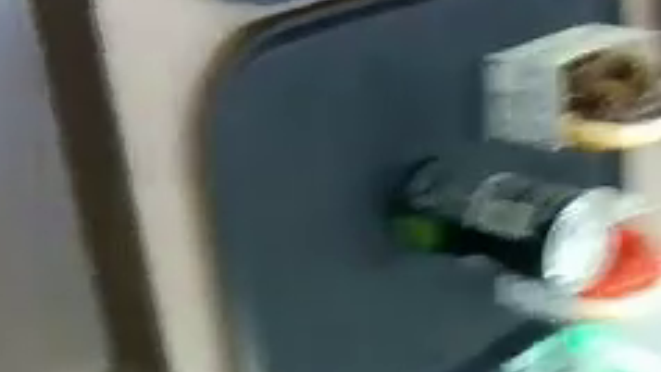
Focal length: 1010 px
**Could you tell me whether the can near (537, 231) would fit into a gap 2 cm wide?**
no

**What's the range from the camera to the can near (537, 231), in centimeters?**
49.1 cm

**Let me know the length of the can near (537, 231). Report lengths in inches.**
4.9 in

